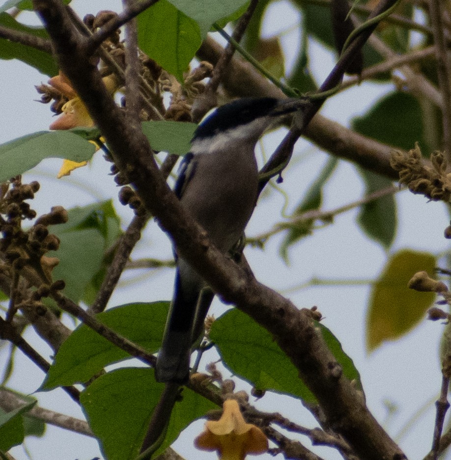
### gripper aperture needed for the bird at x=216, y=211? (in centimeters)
3.5 cm

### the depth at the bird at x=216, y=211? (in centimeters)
55.0 cm

